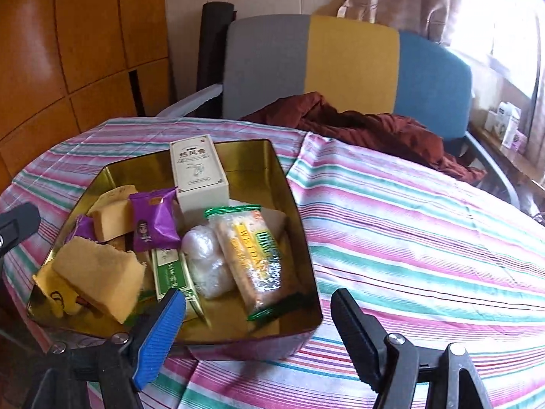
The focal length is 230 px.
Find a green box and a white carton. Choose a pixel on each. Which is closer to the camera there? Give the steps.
Green box: at (171, 275), depth ≈ 18.5 cm
White carton: at (198, 174), depth ≈ 22.6 cm
Compare the depths: 18.5 < 22.6
Answer: green box
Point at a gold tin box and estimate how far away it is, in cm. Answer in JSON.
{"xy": [301, 227], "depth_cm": 20.3}
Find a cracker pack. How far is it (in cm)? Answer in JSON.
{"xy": [253, 258], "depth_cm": 19.6}
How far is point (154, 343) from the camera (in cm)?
7.4
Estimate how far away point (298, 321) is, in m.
0.192
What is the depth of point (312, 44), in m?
0.709
